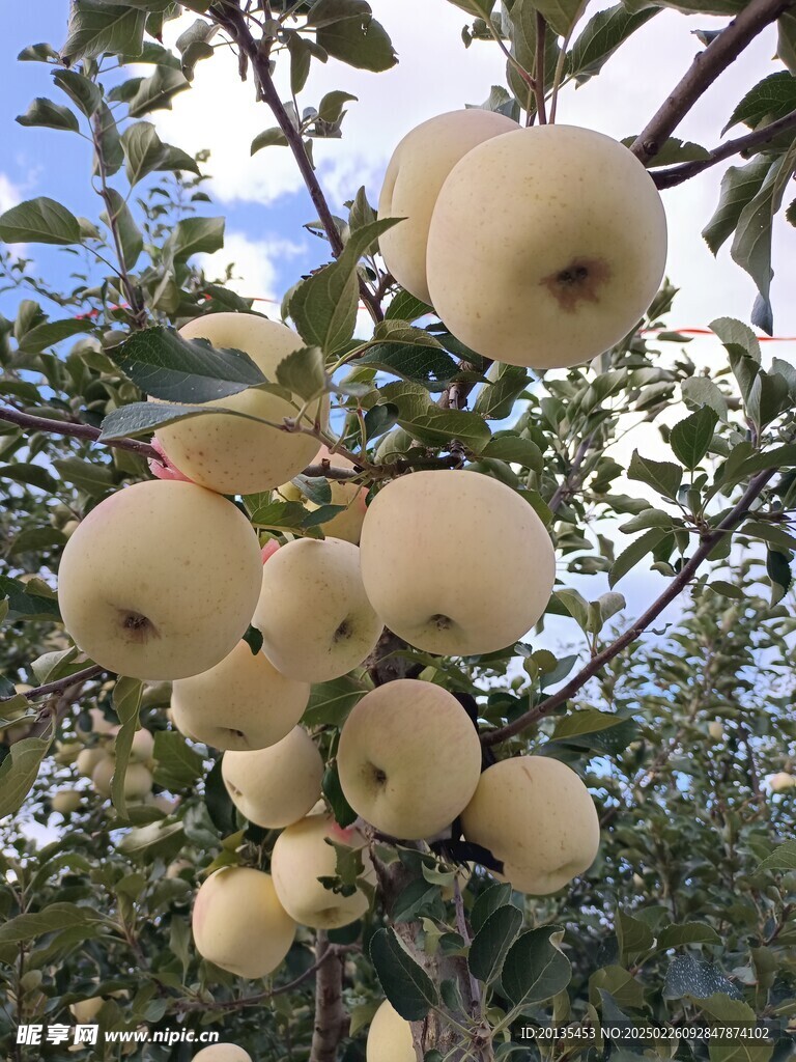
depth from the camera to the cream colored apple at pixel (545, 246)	42.2 cm.
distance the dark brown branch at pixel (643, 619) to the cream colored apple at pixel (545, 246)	27.8 cm.
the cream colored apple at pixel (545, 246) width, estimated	8.9 cm.
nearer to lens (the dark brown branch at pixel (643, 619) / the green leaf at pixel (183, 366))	The green leaf.
